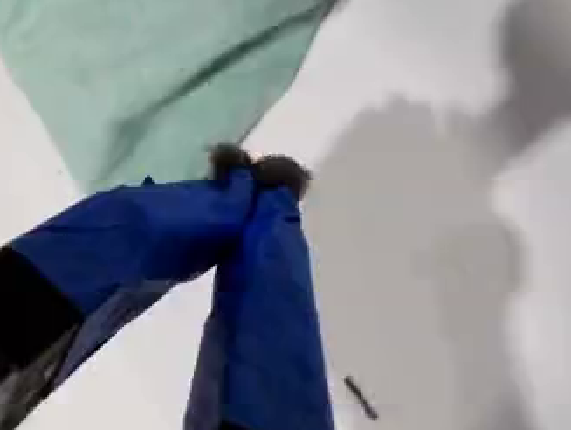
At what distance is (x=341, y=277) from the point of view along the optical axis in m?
0.292

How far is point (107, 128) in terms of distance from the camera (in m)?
0.327

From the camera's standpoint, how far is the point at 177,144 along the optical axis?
31.4cm

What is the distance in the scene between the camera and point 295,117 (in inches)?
11.75

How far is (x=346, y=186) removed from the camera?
29.1cm

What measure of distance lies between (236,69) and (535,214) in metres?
0.112

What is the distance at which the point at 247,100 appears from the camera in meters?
0.303

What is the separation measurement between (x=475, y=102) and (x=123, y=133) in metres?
0.132

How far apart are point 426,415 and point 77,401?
0.140 metres

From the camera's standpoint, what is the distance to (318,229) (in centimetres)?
29.4

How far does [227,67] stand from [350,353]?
109 mm

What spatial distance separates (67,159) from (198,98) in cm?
6.4

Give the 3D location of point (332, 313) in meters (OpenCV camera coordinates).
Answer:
(0.016, 0.034, 0.292)

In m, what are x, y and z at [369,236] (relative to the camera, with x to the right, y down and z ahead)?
(0.028, 0.007, 0.288)

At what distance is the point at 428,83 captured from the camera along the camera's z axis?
280mm

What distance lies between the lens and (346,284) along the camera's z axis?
0.291 m

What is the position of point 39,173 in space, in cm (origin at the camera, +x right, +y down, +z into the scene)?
(-10.0, -1.7, 34.4)
